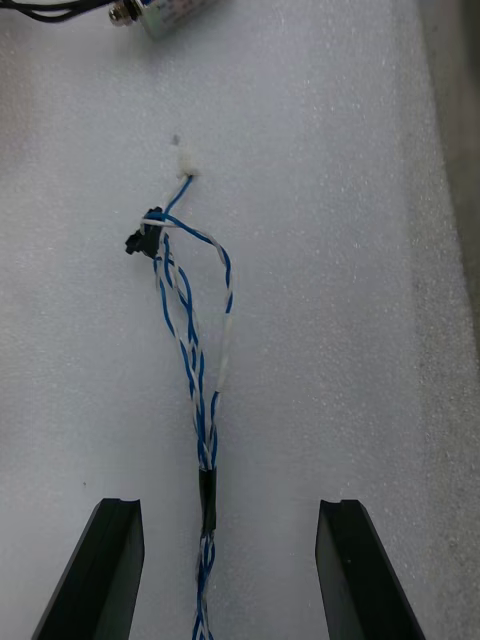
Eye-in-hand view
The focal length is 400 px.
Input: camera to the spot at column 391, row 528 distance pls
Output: 0.117 m
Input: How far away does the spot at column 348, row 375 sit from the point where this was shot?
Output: 0.118 m
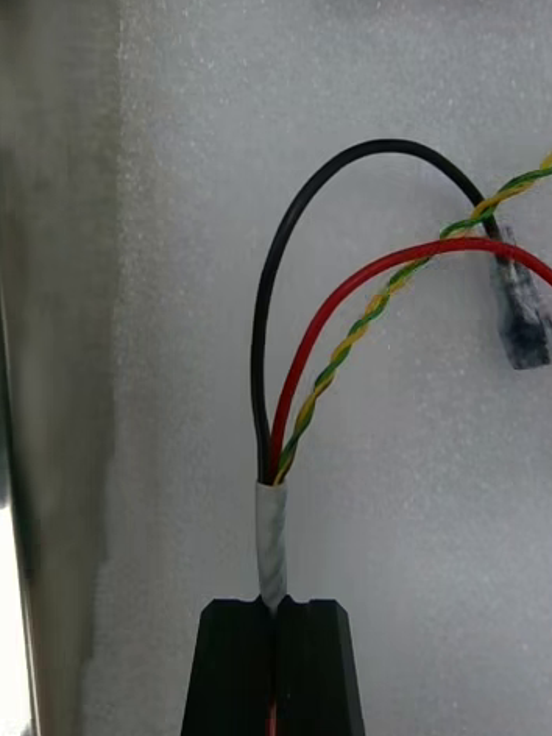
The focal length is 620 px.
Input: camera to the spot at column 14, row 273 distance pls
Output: 0.089 m
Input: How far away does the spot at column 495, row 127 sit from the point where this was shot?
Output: 0.092 m
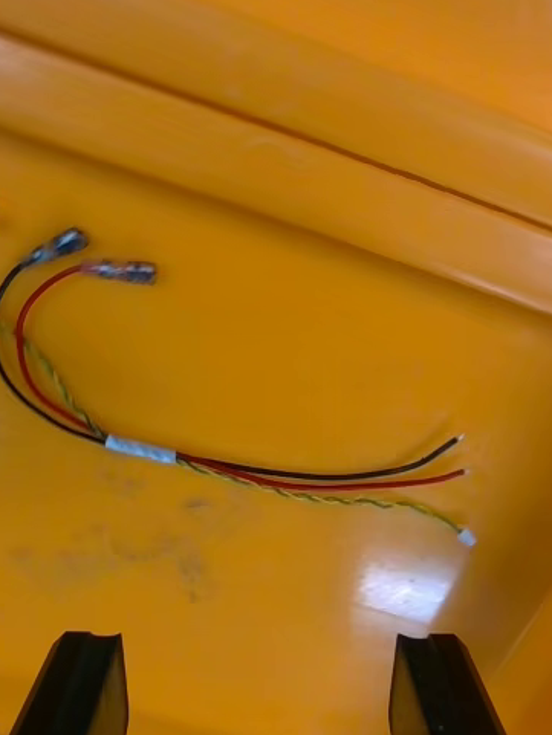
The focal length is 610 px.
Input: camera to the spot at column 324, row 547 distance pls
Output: 0.223 m
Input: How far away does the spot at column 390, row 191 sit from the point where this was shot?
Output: 0.112 m
